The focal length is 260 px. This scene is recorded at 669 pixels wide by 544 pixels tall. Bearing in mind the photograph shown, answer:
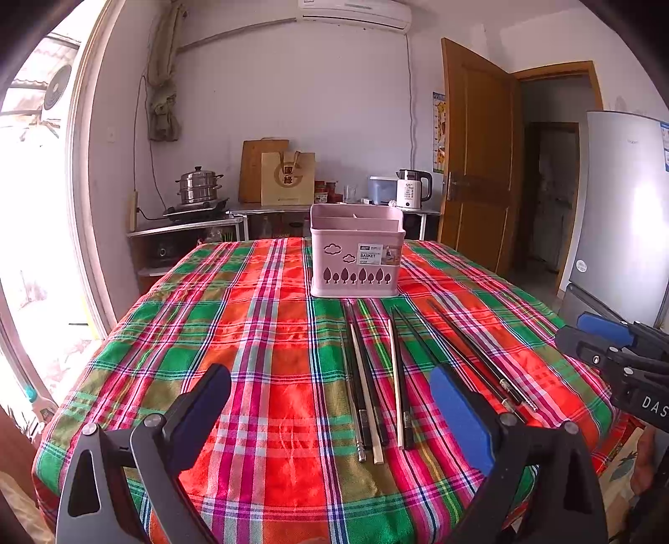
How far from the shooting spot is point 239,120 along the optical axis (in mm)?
1371

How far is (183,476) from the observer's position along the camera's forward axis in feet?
0.44

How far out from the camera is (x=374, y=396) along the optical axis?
22.6cm

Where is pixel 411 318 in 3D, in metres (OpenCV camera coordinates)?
(0.116, 0.037, 0.360)

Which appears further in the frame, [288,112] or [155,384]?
[288,112]

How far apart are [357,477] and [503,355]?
9.48 inches

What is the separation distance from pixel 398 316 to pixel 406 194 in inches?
45.93

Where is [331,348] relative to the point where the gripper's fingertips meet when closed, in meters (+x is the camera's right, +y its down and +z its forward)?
(0.001, 0.030, 0.162)

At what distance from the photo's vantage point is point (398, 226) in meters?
0.41

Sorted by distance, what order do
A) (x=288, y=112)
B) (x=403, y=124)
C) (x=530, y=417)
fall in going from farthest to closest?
(x=403, y=124)
(x=288, y=112)
(x=530, y=417)

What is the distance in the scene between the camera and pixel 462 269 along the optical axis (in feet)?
1.81

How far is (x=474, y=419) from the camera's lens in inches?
2.56

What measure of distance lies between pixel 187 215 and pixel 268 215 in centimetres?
52.5

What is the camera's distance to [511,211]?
1533mm

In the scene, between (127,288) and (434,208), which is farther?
(434,208)

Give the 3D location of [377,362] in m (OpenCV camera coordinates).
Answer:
(0.051, 0.077, 0.275)

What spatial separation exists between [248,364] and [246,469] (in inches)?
4.93

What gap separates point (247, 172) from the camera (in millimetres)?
1496

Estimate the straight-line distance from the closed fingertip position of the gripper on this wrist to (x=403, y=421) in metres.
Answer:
0.12

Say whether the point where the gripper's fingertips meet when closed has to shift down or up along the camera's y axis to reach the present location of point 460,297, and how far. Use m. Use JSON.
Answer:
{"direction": "up", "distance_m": 0.026}

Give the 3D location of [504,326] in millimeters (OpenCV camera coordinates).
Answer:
(270, 52, 333)

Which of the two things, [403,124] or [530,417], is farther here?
[403,124]

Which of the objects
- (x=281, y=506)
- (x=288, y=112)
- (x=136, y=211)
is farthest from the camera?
(x=288, y=112)

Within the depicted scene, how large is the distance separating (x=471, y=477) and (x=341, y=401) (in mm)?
137

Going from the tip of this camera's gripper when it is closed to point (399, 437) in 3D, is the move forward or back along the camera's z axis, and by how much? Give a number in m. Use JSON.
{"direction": "forward", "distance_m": 0.050}

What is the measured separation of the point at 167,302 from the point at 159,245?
1.26 meters

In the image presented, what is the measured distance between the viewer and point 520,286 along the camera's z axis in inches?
87.64
